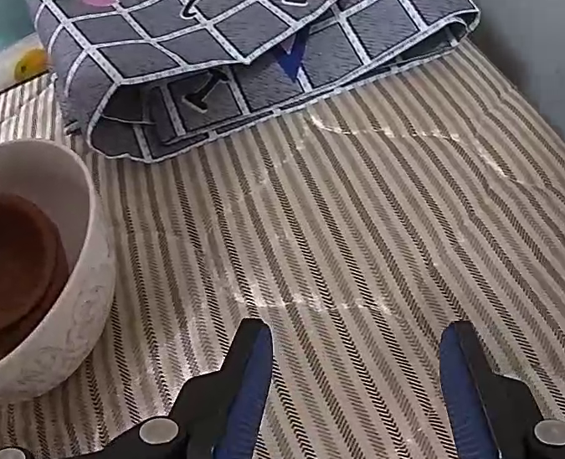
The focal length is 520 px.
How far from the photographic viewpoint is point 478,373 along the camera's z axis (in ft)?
0.30

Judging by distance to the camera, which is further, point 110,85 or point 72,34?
point 72,34

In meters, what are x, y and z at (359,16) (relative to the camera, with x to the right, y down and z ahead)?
(0.045, -0.132, 0.297)

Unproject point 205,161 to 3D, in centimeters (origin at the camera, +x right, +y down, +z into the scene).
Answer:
(-4.3, -3.7, 27.9)

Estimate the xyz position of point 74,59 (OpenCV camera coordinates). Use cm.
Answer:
(-11.8, -9.2, 26.0)

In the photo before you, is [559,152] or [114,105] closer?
[559,152]

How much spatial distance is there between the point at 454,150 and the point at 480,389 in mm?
195

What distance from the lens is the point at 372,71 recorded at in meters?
0.30

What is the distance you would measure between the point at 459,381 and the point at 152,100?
247 mm

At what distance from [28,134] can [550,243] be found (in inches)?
12.97

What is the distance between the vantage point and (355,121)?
282 millimetres

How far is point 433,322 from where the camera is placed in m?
0.21

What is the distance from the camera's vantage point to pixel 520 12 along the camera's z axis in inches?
16.11

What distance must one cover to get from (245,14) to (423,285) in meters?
0.20

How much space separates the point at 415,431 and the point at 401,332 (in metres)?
0.04

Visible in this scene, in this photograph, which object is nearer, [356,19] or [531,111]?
[531,111]

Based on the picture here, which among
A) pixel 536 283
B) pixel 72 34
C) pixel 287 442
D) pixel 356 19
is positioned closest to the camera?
pixel 287 442

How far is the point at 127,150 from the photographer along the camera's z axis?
276 mm

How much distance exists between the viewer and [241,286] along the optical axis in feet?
0.76

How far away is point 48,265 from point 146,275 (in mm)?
52

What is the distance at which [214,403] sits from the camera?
3.41 inches

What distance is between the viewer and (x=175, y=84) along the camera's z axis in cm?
29.3

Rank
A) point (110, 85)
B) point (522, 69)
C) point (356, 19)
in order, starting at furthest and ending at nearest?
point (522, 69) > point (356, 19) > point (110, 85)
